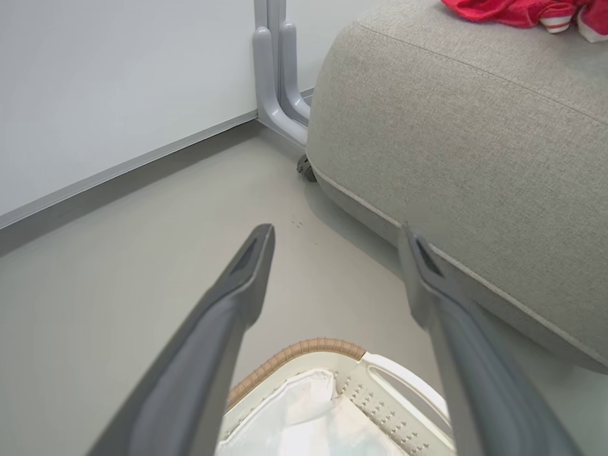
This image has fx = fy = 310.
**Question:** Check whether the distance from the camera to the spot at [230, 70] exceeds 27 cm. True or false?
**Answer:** true

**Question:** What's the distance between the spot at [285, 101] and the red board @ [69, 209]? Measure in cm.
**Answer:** I'd need a view that shows the red board, and this one doesn't.

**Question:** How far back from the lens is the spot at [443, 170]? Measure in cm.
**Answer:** Around 32.9 cm.

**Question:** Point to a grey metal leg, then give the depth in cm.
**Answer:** [263, 75], 60.9 cm

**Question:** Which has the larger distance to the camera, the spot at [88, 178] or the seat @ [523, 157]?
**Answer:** The spot at [88, 178] sits farther back.

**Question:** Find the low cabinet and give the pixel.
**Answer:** I can't answer that: there isn't a low cabinet in the photo.

